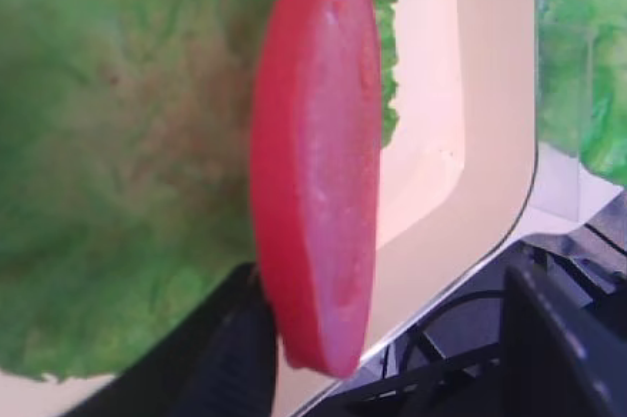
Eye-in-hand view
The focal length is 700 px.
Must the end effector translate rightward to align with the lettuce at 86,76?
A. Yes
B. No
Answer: B
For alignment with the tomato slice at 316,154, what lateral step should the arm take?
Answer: 1.1cm to the left
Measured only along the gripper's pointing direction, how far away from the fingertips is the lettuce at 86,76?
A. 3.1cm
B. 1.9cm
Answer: B
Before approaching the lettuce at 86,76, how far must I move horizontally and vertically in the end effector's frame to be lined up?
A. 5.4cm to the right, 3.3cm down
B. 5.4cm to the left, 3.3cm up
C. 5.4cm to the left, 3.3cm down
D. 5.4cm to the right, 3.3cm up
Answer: B
